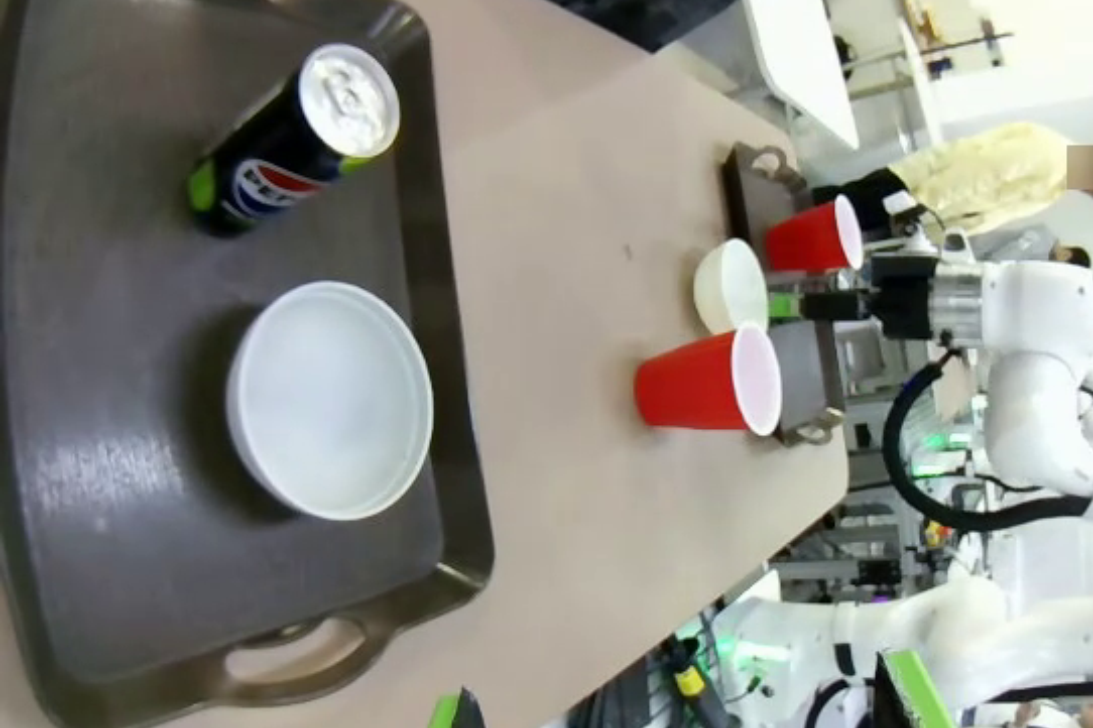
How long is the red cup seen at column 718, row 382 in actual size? 134 millimeters.
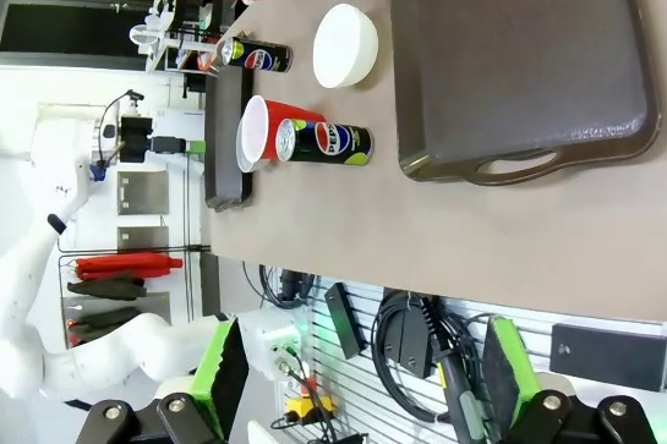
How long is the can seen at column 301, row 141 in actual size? 124 millimeters.
